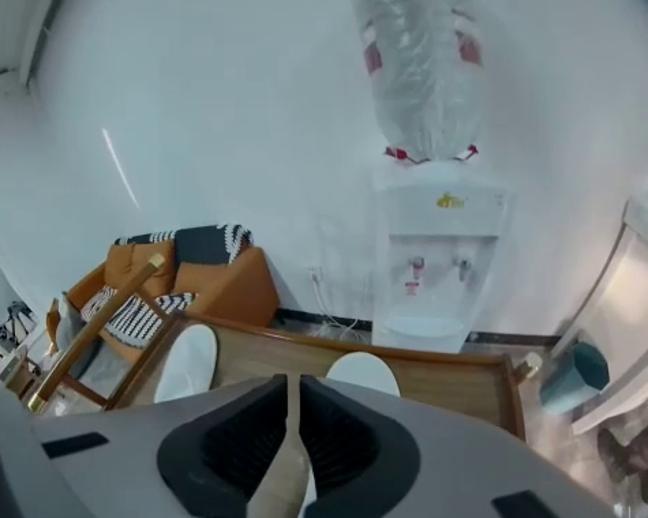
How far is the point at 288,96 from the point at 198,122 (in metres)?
0.40

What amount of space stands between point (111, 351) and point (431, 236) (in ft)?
7.15

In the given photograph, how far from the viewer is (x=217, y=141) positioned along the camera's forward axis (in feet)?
2.28

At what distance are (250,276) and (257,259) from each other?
88 millimetres

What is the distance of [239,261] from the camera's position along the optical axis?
0.85m

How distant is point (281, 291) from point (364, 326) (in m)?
0.48

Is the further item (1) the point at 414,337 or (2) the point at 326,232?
(2) the point at 326,232

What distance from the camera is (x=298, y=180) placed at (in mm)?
724

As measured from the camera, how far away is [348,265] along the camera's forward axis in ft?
2.87

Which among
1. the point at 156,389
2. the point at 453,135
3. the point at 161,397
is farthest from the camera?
the point at 453,135

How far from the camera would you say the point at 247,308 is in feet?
2.81

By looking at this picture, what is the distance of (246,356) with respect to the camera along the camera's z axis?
0.31 meters

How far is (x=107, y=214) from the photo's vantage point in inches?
46.05

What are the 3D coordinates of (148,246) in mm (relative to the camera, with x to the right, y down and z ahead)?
(-1120, -106, 1042)

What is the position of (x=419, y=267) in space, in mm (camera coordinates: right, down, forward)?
(213, 18, 449)

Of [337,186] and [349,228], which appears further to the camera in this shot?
[349,228]

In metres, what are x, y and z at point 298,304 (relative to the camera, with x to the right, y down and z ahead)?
(-0.140, 0.253, 1.112)

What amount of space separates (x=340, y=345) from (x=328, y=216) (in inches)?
21.92

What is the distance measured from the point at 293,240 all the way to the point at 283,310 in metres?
0.49

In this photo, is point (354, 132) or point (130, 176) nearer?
point (354, 132)

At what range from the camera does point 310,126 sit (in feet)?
2.00

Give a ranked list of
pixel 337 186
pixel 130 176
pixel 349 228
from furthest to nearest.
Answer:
pixel 130 176 → pixel 349 228 → pixel 337 186

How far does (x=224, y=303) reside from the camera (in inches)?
28.07
